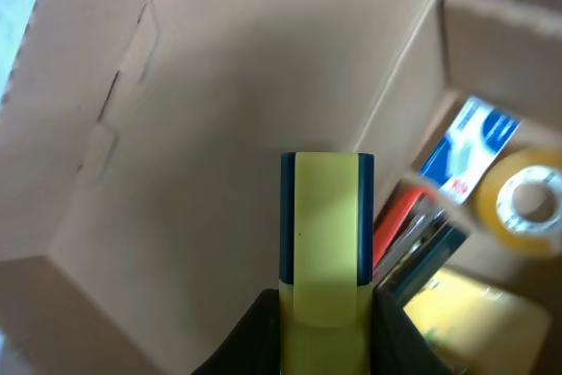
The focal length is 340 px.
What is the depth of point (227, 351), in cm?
6.1
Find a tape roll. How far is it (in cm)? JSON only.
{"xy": [541, 198], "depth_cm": 17.9}
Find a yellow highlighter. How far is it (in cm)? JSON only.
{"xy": [326, 177], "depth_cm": 8.0}
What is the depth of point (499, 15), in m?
0.110
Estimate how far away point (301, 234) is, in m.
0.080
